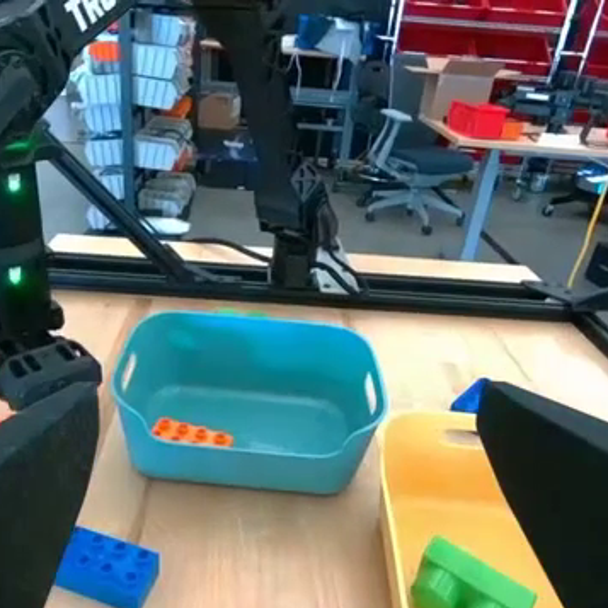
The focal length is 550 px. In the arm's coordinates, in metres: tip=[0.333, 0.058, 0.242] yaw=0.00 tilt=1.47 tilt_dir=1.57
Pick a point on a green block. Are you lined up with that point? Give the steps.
Green block: pixel (458, 586)
Where the gripper would land if lowered vertically: below the picture
Error right in the picture ≈ 0.125 m
Error up in the picture ≈ 0.125 m
Picture right, in the arm's axes = (cos(yaw), sin(yaw)) = (cos(0.00), sin(0.00)) = (1.000, 0.000)
Picture up, in the arm's axes = (-sin(yaw), cos(yaw)) = (0.000, 1.000)
Move = error right · picture right + error up · picture up = 0.125 · (1.000, 0.000) + 0.125 · (0.000, 1.000) = (0.125, 0.125) m
Goal = tip + move = (0.333, 0.058) + (0.125, 0.125) = (0.458, 0.183) m
Distance to move = √(0.125² + 0.125²) = 0.177 m
Lined up (within 0.02 m)? 0.177 ≥ 0.02, so no
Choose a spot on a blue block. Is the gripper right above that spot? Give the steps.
Blue block: pixel (106, 567)
Where the gripper would land if lowered vertically: below the picture
Error right in the picture ≈ -0.084 m
Error up in the picture ≈ 0.133 m
Picture right, in the arm's axes = (cos(yaw), sin(yaw)) = (cos(0.00), sin(0.00)) = (1.000, 0.000)
Picture up, in the arm's axes = (-sin(yaw), cos(yaw)) = (0.000, 1.000)
Move = error right · picture right + error up · picture up = -0.084 · (1.000, 0.000) + 0.133 · (0.000, 1.000) = (-0.084, 0.133) m
Goal = tip + move = (0.333, 0.058) + (-0.084, 0.133) = (0.249, 0.191) m
Distance to move = √((-0.084)² + 0.133²) = 0.157 m
Lined up (within 0.02 m)? 0.157 ≥ 0.02, so no
